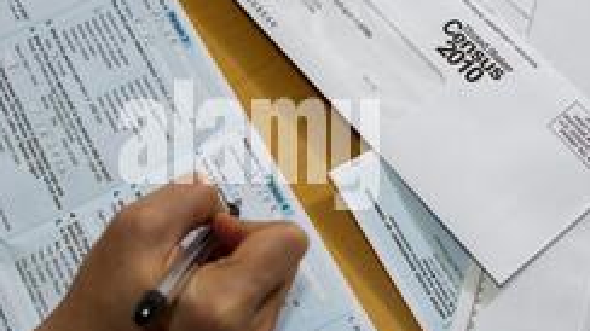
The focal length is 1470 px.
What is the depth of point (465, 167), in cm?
84.1
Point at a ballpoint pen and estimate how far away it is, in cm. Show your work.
Position in the image: (180, 271)
Edge pixels: (139, 324), (238, 204)
Apparent size = √((238 − 139)² + (324 − 204)²) = 156 px
Actual size ≈ 8.1 cm
Depth = focal length × actual size / apparent size = 1470 × 8.1 / 156 = 76.3 cm
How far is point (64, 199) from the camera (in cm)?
86.2
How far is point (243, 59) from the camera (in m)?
0.899
